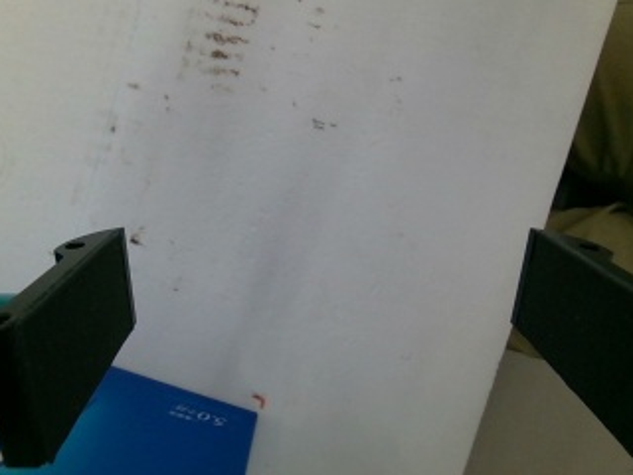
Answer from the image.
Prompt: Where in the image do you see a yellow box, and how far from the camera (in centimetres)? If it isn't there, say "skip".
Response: skip

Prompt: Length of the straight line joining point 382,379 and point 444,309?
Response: 6.2 cm

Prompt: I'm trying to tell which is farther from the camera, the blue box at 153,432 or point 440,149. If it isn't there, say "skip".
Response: point 440,149

